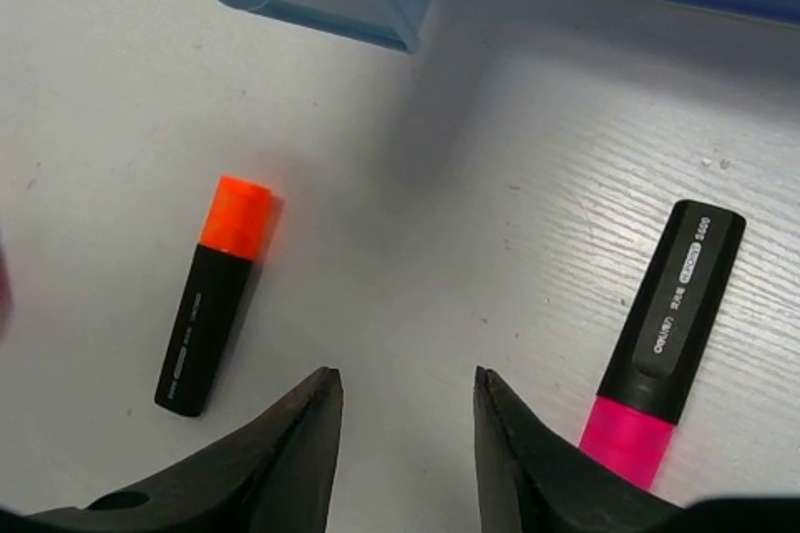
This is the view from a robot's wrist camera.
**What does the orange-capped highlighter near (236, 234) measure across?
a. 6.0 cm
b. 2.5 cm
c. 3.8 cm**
b

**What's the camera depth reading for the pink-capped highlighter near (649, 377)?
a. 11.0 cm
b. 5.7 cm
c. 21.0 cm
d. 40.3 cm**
c

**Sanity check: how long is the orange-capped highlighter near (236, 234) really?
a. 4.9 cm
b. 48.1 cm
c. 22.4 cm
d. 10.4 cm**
d

